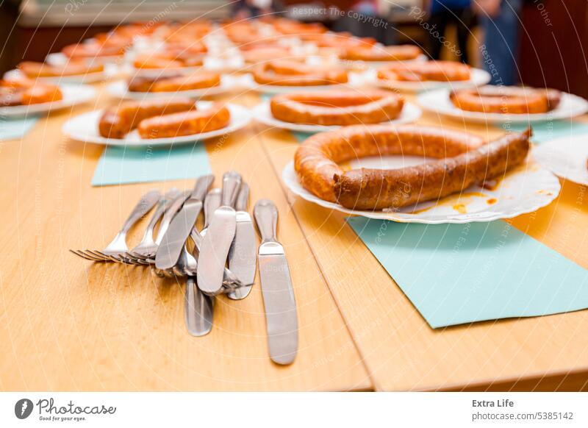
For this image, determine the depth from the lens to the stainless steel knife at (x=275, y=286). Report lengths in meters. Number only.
0.560

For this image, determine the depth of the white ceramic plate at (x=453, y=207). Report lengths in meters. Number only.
0.668

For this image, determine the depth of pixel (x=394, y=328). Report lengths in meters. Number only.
0.522

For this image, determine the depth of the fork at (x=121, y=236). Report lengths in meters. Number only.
0.630

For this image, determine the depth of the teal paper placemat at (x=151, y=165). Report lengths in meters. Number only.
0.841

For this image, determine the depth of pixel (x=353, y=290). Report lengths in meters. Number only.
0.562

